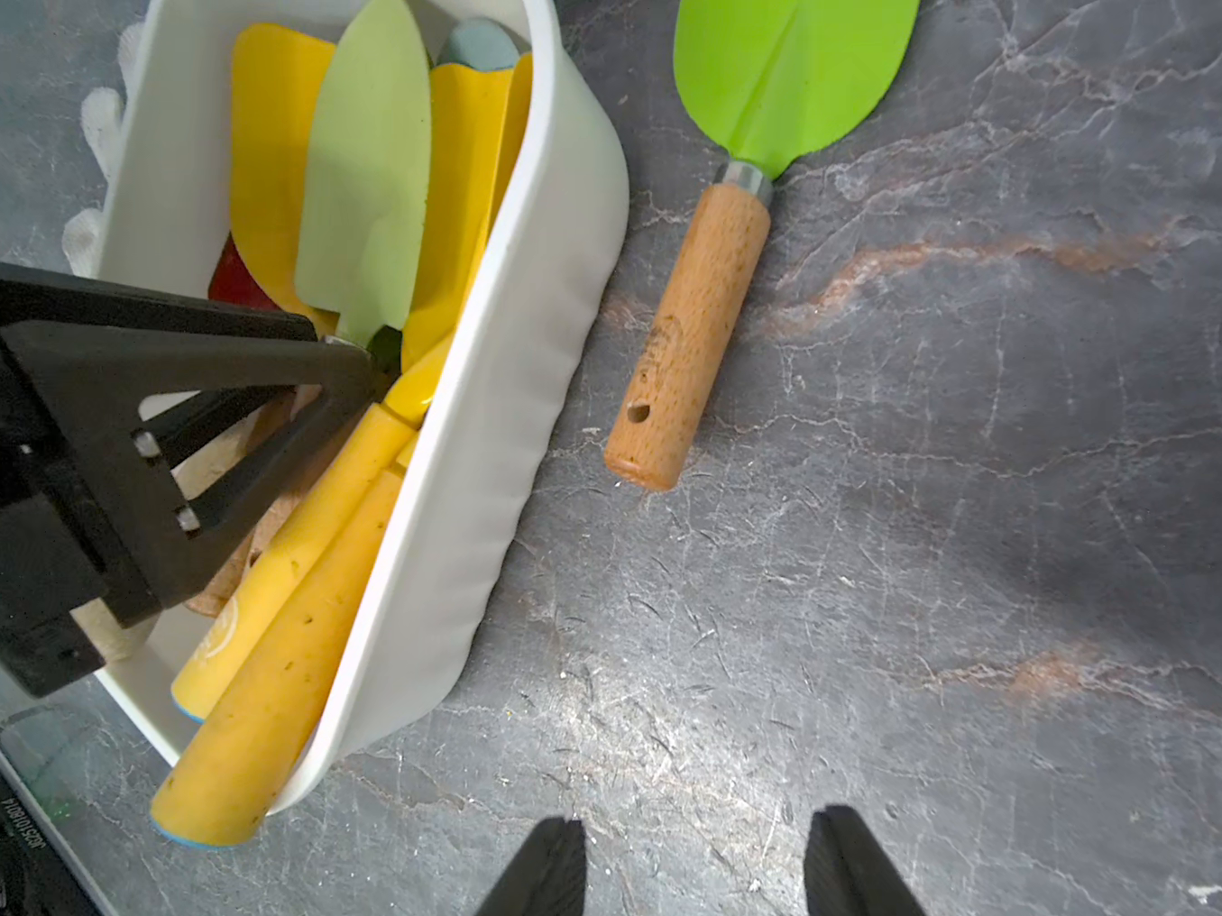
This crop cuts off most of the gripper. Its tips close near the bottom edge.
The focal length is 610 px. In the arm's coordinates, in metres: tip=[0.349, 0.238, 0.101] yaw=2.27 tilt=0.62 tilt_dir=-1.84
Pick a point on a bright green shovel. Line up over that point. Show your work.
Bright green shovel: at (784, 64)
Going straight down, the gripper lands at: (815, 714)
Error right in the image ≈ -0.006 m
Error up in the image ≈ 0.178 m
Image right, in the arm's axes = (cos(yaw), sin(yaw)) = (cos(2.27), sin(2.27)) = (-0.644, 0.765)
Image up, in the arm's axes = (-sin(yaw), cos(yaw)) = (-0.765, -0.644)
Move = error right × image right + error up × image up = -0.006 × (-0.644, 0.765) + 0.178 × (-0.765, -0.644) = (-0.132, -0.119) m
Target = tip + move = (0.349, 0.238) + (-0.132, -0.119) = (0.217, 0.119) m
Length of the move = √((-0.132)² + (-0.119)²) = 0.178 m
Lined up before moving (within 0.02 m)? 0.178 ≥ 0.02, so no
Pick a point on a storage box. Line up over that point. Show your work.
Storage box: at (531, 307)
Going straight down, the gripper lands at: (815, 714)
Error right in the image ≈ -0.067 m
Error up in the image ≈ 0.106 m
Image right, in the arm's axes = (cos(yaw), sin(yaw)) = (cos(2.27), sin(2.27)) = (-0.644, 0.765)
Image up, in the arm's axes = (-sin(yaw), cos(yaw)) = (-0.765, -0.644)
Move = error right × image right + error up × image up = -0.067 × (-0.644, 0.765) + 0.106 × (-0.765, -0.644) = (-0.038, -0.120) m
Target = tip + move = (0.349, 0.238) + (-0.038, -0.120) = (0.311, 0.118) m
Length of the move = √((-0.038)² + (-0.120)²) = 0.126 m
Lined up before moving (within 0.02 m)? 0.126 ≥ 0.02, so no
